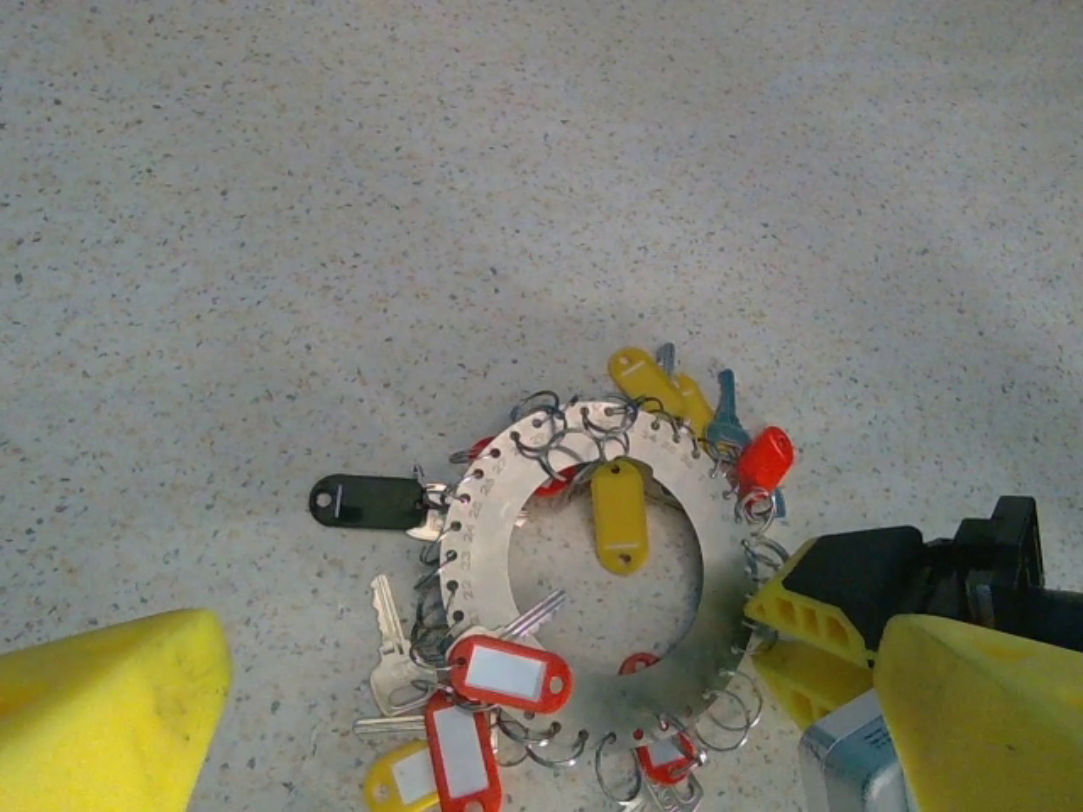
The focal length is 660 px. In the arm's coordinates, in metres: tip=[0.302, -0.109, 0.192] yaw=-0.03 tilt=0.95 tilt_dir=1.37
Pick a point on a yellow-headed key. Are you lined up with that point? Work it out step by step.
Yellow-headed key: pixel (621, 545)
Spot straight below the gripper: (448, 698)
Error right in the picture ≈ 0.069 m
Error up in the picture ≈ 0.061 m
Picture right, in the arm's axes = (cos(yaw), sin(yaw)) = (cos(-0.03), sin(-0.03)) = (1.000, -0.030)
Picture up, in the arm's axes = (-sin(yaw), cos(yaw)) = (0.030, 1.000)
Move = error right × picture right + error up × picture up = 0.069 × (1.000, -0.030) + 0.061 × (0.030, 1.000) = (0.071, 0.059) m
Target = tip + move = (0.302, -0.109) + (0.071, 0.059) = (0.373, -0.050) m
Distance to move = √(0.071² + 0.059²) = 0.092 m
Lined up (within 0.02 m)? 0.092 ≥ 0.02, so no
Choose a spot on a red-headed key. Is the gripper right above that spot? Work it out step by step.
Red-headed key: pixel (498, 672)
Spot straight below the gripper: (448, 698)
Error right in the picture ≈ 0.017 m
Error up in the picture ≈ 0.010 m
Picture right, in the arm's axes = (cos(yaw), sin(yaw)) = (cos(-0.03), sin(-0.03)) = (1.000, -0.030)
Picture up, in the arm's axes = (-sin(yaw), cos(yaw)) = (0.030, 1.000)
Move = error right × picture right + error up × picture up = 0.017 × (1.000, -0.030) + 0.010 × (0.030, 1.000) = (0.017, 0.009) m
Target = tip + move = (0.302, -0.109) + (0.017, 0.009) = (0.319, -0.100) m
Distance to move = √(0.017² + 0.009²) = 0.019 m
Lined up (within 0.02 m)? 0.019 < 0.02, so yes
